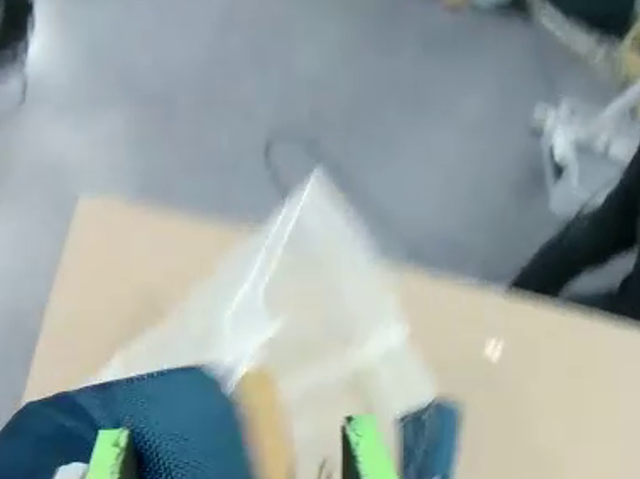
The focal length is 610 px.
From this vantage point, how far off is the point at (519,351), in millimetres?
613
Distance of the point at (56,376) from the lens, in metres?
0.466
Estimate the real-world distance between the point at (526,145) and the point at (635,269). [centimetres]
101.6
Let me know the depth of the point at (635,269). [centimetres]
122.3
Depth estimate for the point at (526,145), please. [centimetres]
215.3
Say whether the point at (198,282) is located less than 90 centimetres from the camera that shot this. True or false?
True.
